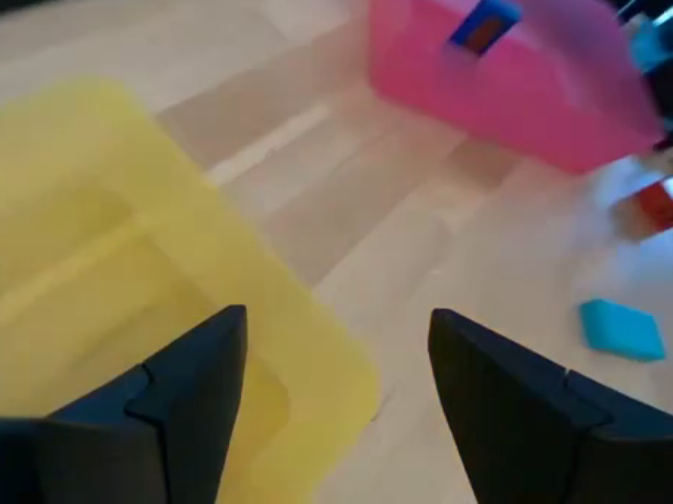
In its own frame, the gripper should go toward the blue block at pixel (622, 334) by nine inches right and five inches down.
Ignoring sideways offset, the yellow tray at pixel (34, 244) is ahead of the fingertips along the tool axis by five inches.
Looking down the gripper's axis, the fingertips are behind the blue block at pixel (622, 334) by eight inches.
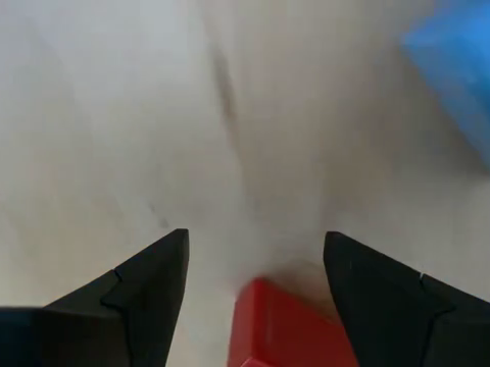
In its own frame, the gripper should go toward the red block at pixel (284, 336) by zero inches right and one inch down.
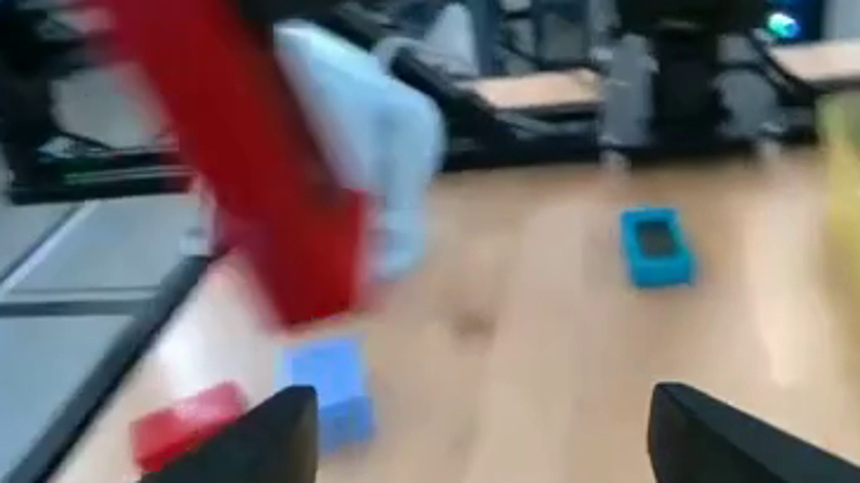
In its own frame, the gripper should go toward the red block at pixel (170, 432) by six inches left and six inches down.
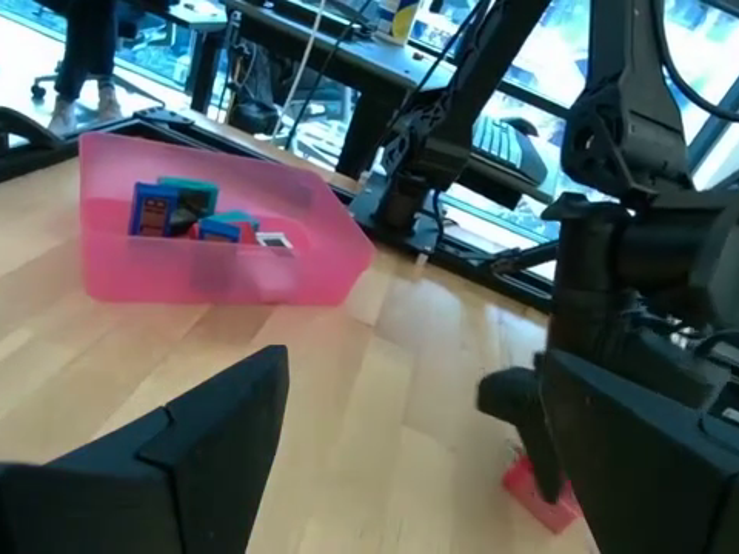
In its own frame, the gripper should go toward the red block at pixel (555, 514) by five inches right and nine inches down.
